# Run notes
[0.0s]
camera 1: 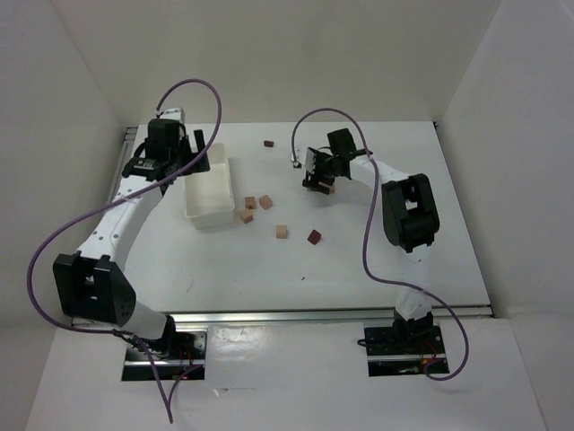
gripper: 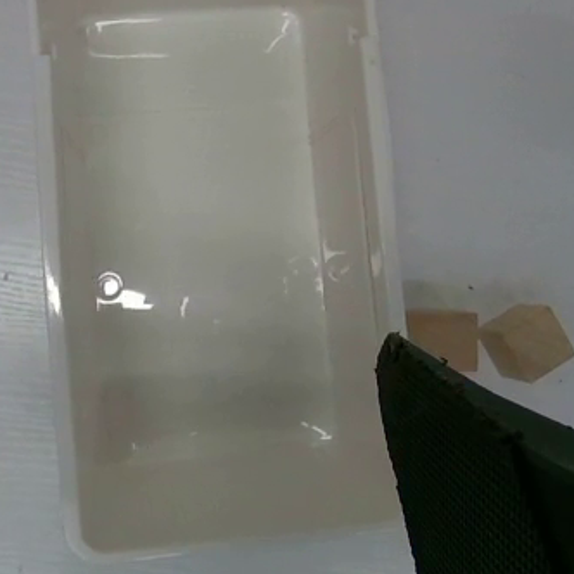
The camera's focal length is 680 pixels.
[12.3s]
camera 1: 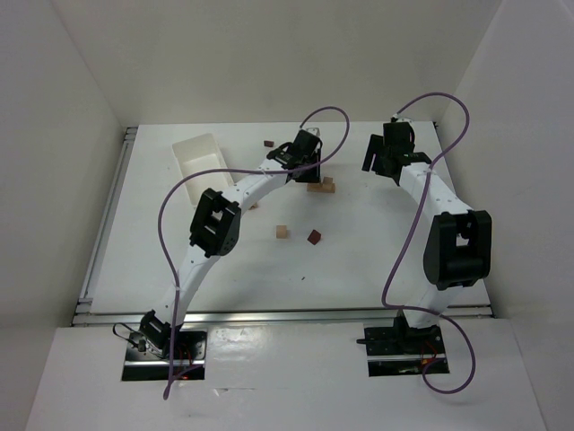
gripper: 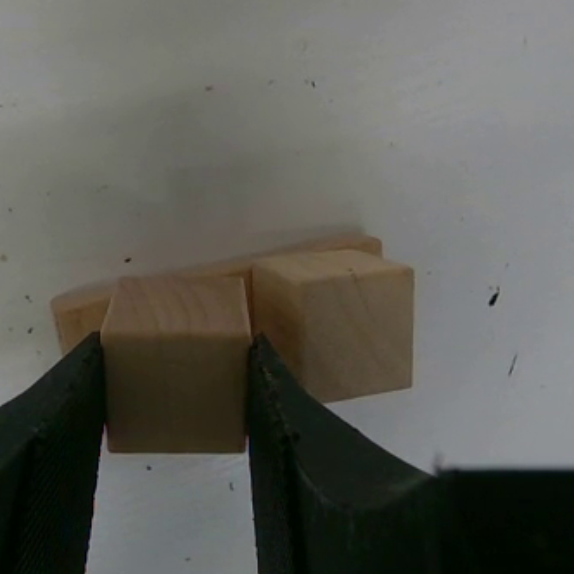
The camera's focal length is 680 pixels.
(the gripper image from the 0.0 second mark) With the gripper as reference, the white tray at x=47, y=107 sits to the left.
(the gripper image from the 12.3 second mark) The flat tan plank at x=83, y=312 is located 0.029 m from the end effector's fingertips.
